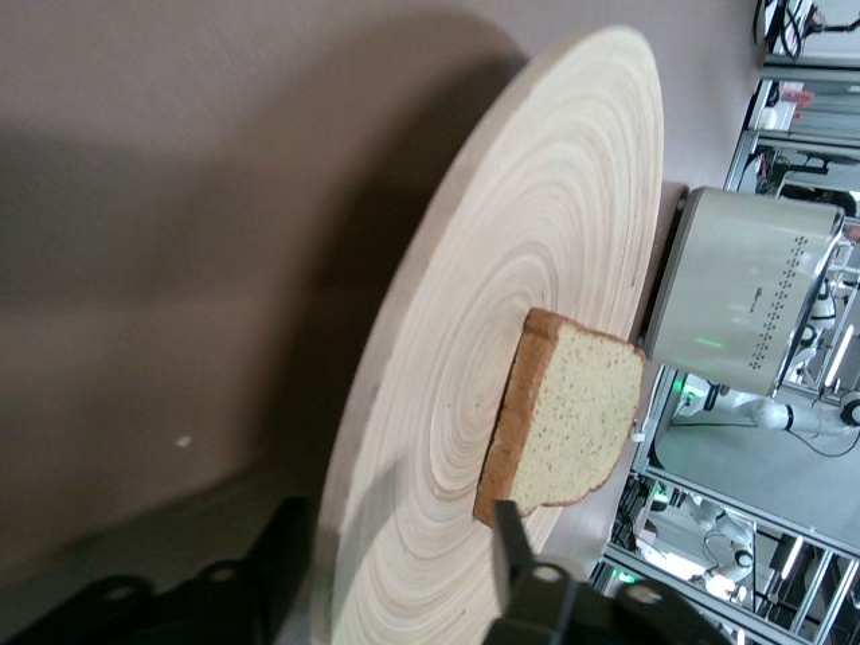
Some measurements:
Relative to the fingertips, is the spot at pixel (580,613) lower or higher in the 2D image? Lower.
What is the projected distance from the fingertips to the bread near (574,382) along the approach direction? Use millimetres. Approx. 111 mm.
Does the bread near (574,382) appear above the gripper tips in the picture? Yes.
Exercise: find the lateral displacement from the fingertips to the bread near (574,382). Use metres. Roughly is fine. Right: 0.08 m.
